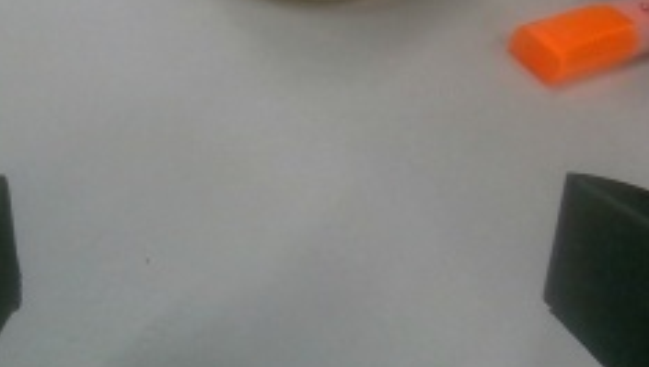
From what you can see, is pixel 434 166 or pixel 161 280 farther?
pixel 434 166

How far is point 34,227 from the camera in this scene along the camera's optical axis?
0.146 m

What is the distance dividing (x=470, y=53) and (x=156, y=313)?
152mm

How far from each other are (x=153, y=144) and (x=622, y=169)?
149mm

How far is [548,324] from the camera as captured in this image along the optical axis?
0.544 feet

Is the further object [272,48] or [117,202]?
[272,48]

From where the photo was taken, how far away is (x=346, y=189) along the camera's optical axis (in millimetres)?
178

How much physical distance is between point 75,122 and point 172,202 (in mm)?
41

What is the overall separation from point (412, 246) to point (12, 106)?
12.4 cm

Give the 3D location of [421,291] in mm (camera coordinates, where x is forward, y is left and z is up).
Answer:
(163, -24, -28)

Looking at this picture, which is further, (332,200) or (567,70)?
(567,70)

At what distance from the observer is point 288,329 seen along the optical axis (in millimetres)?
147

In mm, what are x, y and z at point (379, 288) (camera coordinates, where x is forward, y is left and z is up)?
(161, -13, -27)

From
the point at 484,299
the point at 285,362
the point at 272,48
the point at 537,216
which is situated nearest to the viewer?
the point at 285,362

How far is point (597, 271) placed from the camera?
8.6cm

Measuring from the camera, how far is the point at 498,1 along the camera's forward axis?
0.257 meters

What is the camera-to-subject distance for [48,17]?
0.194 m

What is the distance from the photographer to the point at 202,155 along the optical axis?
0.569ft

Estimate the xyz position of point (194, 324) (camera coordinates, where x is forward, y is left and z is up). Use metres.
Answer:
(0.142, 0.031, -0.034)

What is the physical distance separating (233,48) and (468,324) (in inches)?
4.53

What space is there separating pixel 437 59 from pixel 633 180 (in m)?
0.073

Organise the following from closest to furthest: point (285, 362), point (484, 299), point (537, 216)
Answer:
point (285, 362) → point (484, 299) → point (537, 216)

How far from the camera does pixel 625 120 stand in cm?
22.5
